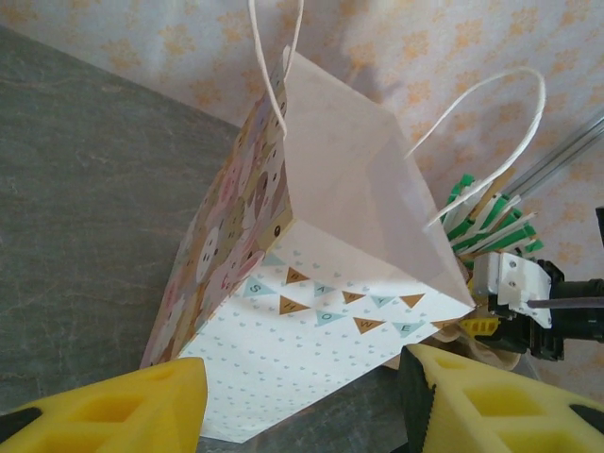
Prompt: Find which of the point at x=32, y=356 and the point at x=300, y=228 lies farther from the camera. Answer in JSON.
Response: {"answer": "point at x=32, y=356"}

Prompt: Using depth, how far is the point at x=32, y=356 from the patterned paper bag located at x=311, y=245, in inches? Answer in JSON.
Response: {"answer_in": 11.2}

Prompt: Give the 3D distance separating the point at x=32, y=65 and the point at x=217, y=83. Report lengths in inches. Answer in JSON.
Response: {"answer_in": 10.6}

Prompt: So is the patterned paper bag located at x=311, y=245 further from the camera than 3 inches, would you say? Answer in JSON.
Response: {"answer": true}

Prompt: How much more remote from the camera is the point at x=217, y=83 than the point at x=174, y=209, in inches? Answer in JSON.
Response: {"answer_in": 6.3}

